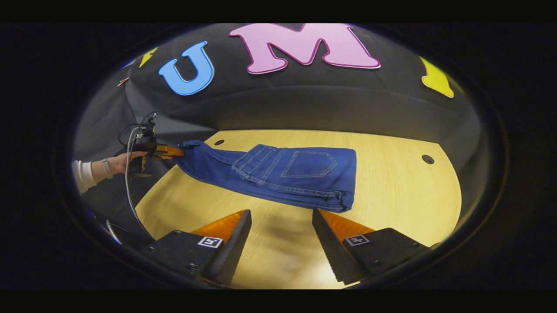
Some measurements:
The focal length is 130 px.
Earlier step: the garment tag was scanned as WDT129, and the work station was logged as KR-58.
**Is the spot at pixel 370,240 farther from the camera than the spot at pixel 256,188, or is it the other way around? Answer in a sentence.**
When the spot at pixel 370,240 and the spot at pixel 256,188 are compared by camera distance, the farther is the spot at pixel 256,188.

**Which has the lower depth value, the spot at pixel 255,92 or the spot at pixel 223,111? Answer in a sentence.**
For the spot at pixel 255,92 versus the spot at pixel 223,111, closer to the camera is the spot at pixel 255,92.

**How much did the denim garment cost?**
I can't tell the price from the photo.

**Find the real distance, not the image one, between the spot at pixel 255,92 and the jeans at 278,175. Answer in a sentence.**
A straight line from the spot at pixel 255,92 to the jeans at 278,175 would be 30.5 centimeters long.

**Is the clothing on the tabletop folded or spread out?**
It is folded.

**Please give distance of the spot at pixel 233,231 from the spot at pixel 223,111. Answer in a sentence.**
Measured point to point, the spot at pixel 233,231 and the spot at pixel 223,111 are 53.4 centimeters apart.

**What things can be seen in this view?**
Table, jeans, colorful letters, gripper jaws, a person's hand, dark backdrop

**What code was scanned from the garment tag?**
The garment tag was scanned as WDT129.

